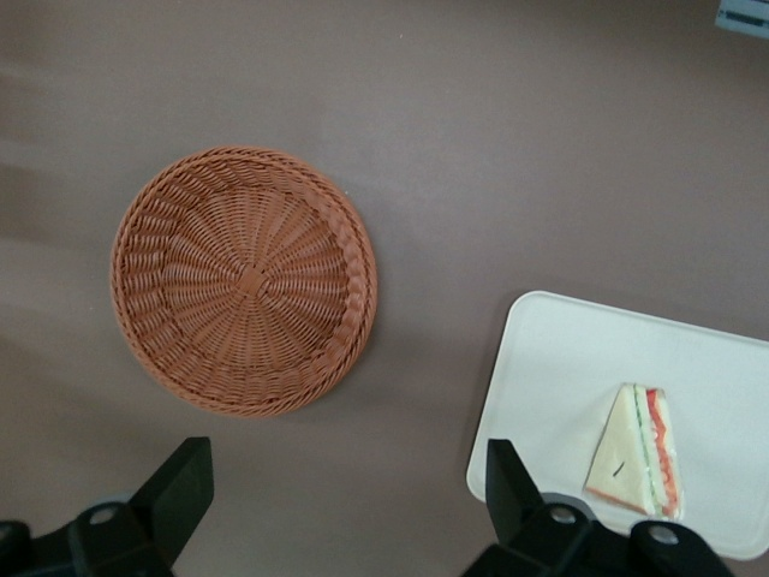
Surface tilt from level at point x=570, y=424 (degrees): 0
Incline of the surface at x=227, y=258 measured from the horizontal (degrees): 2
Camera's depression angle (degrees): 84
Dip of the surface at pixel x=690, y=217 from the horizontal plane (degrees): 0
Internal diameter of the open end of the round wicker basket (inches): 10.8
